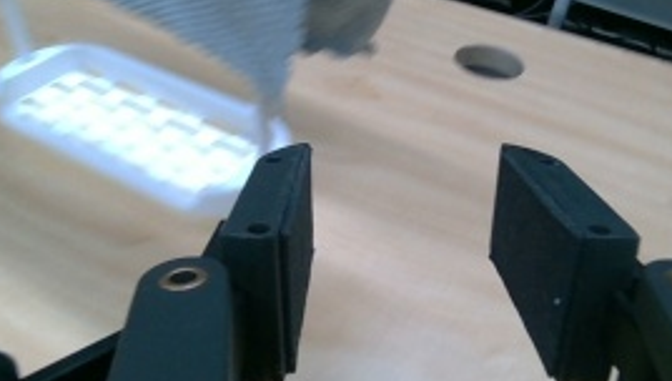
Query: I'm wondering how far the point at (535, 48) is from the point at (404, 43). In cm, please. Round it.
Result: 10
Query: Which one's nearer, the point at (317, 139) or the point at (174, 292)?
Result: point at (174, 292)
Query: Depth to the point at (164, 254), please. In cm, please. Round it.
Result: 24
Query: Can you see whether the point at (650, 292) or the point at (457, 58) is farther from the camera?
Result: point at (457, 58)
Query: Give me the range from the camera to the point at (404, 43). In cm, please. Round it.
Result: 39
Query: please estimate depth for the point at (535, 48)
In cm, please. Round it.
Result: 40
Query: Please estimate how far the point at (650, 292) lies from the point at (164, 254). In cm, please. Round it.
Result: 21
